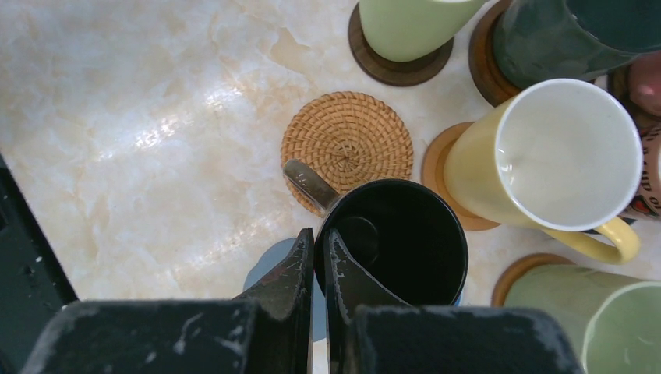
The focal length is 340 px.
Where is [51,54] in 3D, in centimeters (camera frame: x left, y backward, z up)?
(22.9, -27.3, 11.1)

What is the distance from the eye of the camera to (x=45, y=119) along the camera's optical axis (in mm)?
270

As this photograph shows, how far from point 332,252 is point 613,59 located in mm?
220

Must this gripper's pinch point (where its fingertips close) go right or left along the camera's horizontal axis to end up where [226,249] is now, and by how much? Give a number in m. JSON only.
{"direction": "left", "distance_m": 0.080}

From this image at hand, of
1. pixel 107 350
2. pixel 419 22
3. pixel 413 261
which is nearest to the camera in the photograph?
pixel 107 350

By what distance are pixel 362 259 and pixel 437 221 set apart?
5.8 centimetres

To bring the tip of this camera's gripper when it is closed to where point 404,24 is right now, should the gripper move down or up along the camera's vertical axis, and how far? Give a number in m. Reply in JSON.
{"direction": "up", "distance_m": 0.122}

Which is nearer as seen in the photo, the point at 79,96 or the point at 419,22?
the point at 419,22

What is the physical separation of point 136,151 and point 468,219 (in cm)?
27.6

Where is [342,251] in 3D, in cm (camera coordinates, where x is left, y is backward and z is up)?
(-0.4, -11.4, -2.1)

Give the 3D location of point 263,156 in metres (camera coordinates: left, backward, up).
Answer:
(0.055, -0.276, 0.027)

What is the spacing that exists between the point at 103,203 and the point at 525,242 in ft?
1.147

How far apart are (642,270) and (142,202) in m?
0.424

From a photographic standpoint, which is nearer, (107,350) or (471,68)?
(107,350)

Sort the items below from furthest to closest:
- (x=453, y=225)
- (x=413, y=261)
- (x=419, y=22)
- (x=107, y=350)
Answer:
(x=419, y=22) > (x=413, y=261) > (x=453, y=225) > (x=107, y=350)

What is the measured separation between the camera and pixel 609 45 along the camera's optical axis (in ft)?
0.637

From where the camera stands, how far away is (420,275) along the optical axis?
0.167 meters

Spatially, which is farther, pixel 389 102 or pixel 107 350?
pixel 389 102

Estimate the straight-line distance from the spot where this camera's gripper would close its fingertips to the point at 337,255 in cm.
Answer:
4.1

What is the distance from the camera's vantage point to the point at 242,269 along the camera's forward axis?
27.1 centimetres

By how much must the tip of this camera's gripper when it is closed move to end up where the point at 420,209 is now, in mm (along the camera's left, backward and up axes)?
(-46, -9, 11)

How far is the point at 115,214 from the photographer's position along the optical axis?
26.8 cm

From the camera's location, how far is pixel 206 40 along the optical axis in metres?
0.279

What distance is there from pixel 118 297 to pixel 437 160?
0.916 ft

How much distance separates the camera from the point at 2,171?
0.266m

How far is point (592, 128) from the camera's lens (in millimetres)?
190

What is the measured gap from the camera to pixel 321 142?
0.899ft
